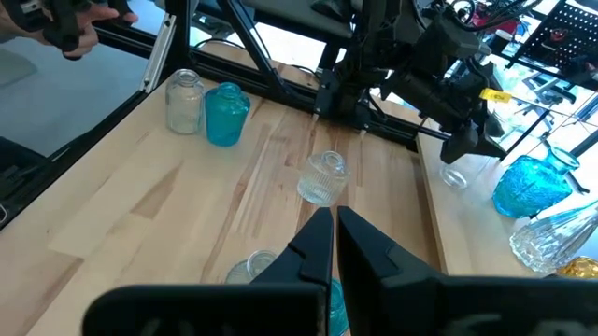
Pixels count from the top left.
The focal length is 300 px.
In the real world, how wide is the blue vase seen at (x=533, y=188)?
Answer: about 88mm
